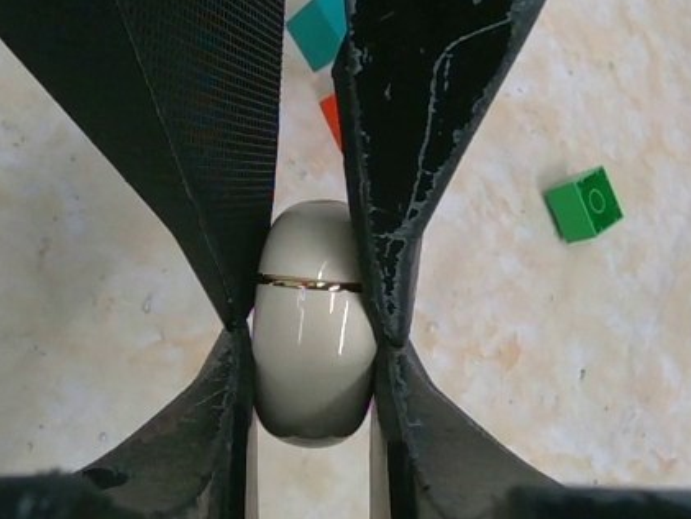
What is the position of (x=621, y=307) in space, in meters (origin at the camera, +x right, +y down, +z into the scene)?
(0.161, 0.028, 0.416)

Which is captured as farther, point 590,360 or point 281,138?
point 590,360

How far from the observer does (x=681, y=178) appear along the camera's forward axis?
1.590 ft

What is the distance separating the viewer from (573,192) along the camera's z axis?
1.225 ft

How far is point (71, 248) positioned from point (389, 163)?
179 millimetres

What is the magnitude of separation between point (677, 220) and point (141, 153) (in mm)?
448

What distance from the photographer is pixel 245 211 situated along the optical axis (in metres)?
0.12

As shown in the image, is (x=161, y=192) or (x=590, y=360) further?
(x=590, y=360)

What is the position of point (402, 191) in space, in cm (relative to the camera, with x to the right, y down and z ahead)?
(0.7, -0.9, 9.2)

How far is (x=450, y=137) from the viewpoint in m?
0.08

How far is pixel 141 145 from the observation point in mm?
96

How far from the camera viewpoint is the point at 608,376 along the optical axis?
0.40 meters

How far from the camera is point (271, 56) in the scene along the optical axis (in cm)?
12.1

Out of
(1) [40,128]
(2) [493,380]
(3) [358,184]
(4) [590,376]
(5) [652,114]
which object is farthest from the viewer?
(5) [652,114]

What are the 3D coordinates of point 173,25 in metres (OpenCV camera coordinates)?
(-0.022, -0.030, 0.090)

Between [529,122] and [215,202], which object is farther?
[529,122]

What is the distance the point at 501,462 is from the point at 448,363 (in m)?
0.25

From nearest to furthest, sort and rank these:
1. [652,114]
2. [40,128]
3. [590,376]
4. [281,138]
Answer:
[40,128] < [281,138] < [590,376] < [652,114]

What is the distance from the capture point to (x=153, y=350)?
0.25 meters

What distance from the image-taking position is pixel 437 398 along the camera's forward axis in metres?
0.10

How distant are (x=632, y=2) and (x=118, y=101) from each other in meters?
0.49

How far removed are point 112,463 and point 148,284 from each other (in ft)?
0.59

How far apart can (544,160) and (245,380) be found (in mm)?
323
